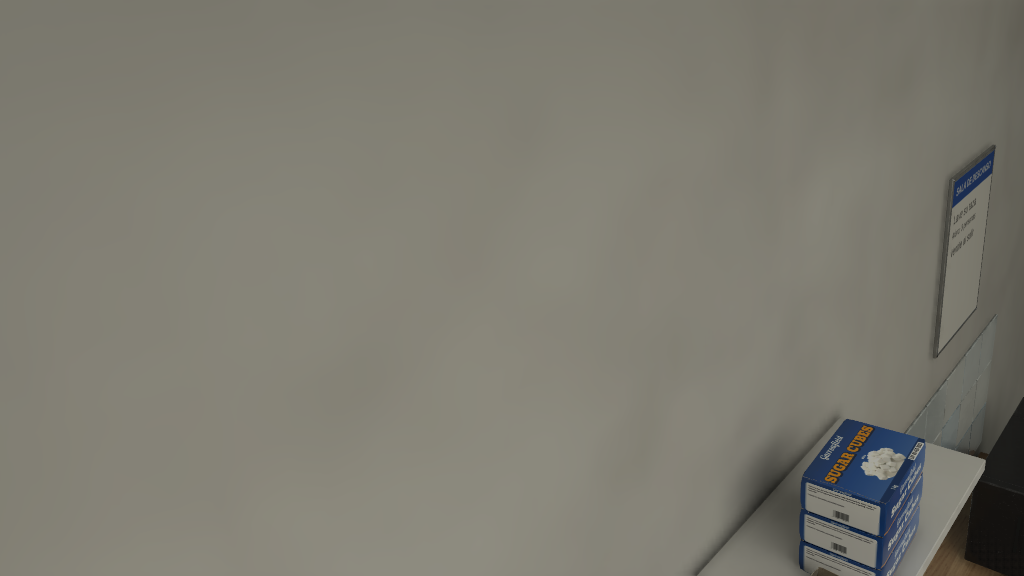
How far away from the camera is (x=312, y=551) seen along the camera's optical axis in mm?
594

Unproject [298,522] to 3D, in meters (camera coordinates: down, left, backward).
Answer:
(0.181, 0.165, -0.580)

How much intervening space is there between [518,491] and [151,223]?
454 mm

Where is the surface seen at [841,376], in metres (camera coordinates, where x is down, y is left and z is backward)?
(0.163, -0.605, -1.377)

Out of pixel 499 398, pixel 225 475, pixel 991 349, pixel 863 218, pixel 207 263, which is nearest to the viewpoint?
pixel 207 263

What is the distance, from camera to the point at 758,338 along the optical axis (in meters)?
1.10

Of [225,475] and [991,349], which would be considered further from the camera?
[991,349]

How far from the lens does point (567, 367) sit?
2.579 feet

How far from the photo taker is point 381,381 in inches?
24.12

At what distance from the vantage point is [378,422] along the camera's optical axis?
61.8cm

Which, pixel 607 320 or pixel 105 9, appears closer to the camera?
pixel 105 9

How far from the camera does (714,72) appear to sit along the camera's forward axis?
885mm

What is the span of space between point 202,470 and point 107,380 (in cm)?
9.5

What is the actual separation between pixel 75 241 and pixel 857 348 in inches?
52.68

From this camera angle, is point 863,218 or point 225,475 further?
point 863,218

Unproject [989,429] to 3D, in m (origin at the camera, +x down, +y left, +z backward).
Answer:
(0.464, -1.565, -2.458)

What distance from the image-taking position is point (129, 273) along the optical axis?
458mm

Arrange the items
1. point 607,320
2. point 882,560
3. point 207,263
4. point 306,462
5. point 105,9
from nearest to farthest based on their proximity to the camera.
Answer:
point 105,9
point 207,263
point 306,462
point 607,320
point 882,560

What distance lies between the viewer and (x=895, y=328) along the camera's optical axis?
5.099ft

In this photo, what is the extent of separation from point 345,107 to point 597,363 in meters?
0.41

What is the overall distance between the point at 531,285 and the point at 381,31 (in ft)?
0.91

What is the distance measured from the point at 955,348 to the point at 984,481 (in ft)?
1.10

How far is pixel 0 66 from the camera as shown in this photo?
0.39 metres
